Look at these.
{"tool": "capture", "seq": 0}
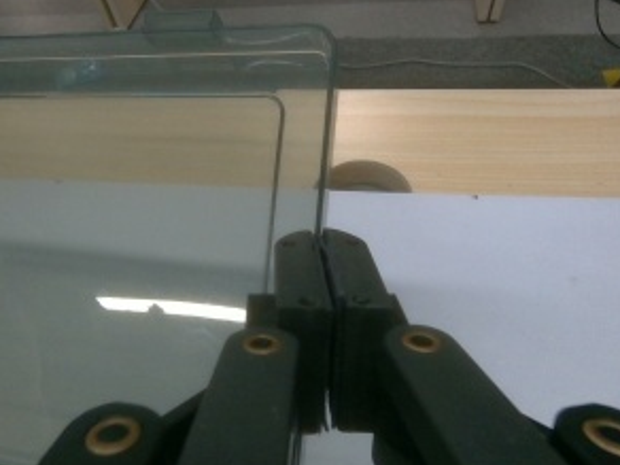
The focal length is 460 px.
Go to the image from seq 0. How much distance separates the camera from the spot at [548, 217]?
19.5 cm
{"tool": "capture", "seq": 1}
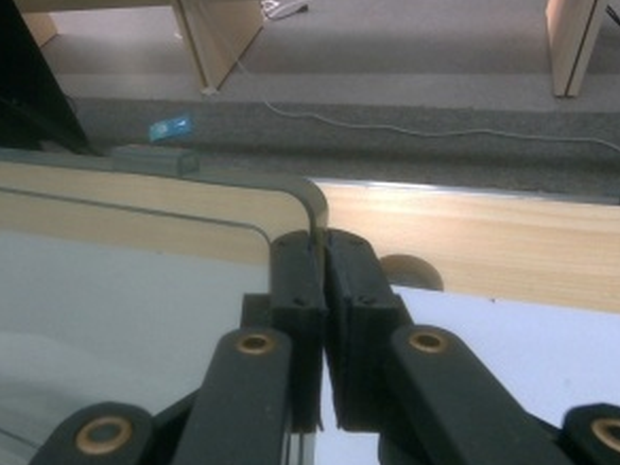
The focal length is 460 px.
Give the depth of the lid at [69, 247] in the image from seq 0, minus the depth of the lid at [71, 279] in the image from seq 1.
2.9 cm
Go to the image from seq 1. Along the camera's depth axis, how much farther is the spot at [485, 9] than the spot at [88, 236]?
175.7 cm
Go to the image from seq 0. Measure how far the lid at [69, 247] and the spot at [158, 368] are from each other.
7.3 cm
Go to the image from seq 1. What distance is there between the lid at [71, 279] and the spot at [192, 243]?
5.6 cm
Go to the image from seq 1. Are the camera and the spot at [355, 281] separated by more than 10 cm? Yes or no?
No
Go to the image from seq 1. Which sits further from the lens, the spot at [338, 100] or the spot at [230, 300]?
The spot at [338, 100]
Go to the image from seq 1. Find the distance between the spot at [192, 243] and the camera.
14.3 cm
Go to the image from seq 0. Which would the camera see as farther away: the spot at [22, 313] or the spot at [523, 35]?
The spot at [523, 35]
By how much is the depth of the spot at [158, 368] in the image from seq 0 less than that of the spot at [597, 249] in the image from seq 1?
12.3 cm
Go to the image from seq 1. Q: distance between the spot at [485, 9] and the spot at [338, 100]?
81.6 cm
